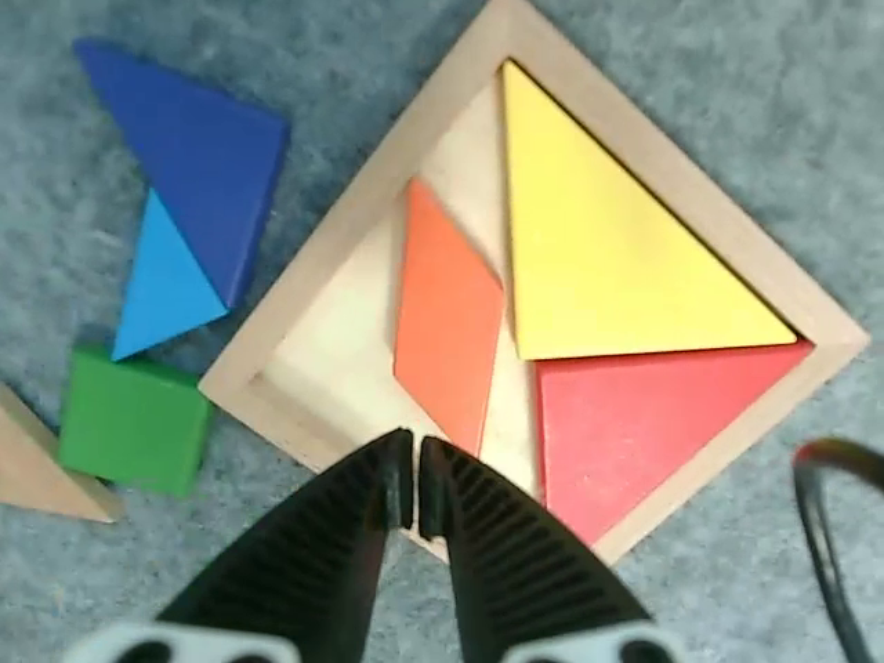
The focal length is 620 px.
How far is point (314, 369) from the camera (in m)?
0.166
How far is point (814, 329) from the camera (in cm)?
15.2
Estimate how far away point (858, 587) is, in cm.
19.0
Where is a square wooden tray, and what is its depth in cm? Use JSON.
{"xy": [305, 372], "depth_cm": 16.7}
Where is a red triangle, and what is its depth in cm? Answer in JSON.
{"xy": [625, 420], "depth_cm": 16.1}
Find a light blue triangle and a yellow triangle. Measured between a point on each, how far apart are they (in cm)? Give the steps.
Light blue triangle: at (173, 300), depth ≈ 15.5 cm
Yellow triangle: at (612, 279), depth ≈ 14.8 cm
Gap across the image ≈ 10.7 cm
Depth gap = 15.5 - 14.8 = 0.7 cm
Straight-line distance = √(gap across the image² + depth gap²) = √(10.7² + 0.7²) = 10.7 cm
